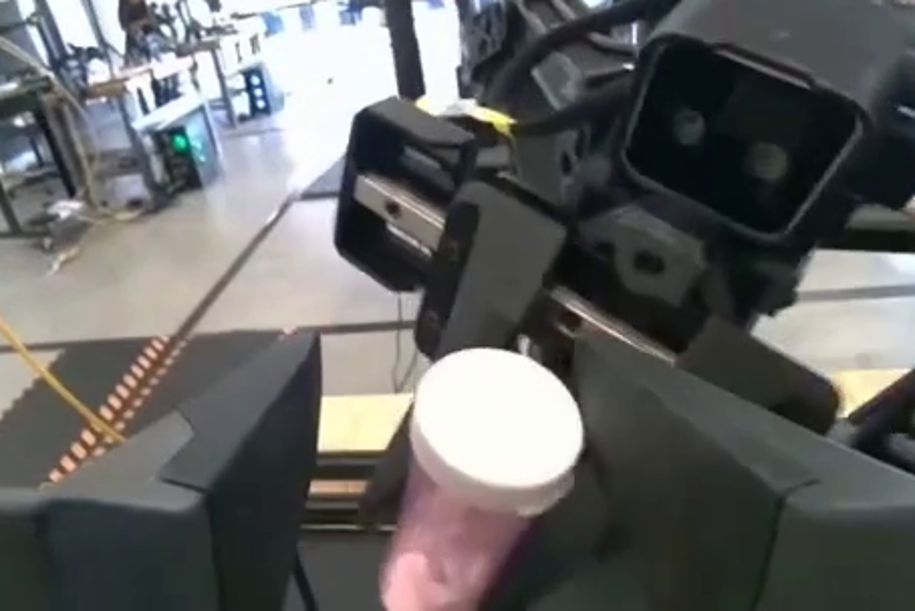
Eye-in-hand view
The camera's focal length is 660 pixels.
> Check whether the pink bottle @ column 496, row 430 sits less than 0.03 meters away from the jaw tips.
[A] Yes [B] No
[A] Yes
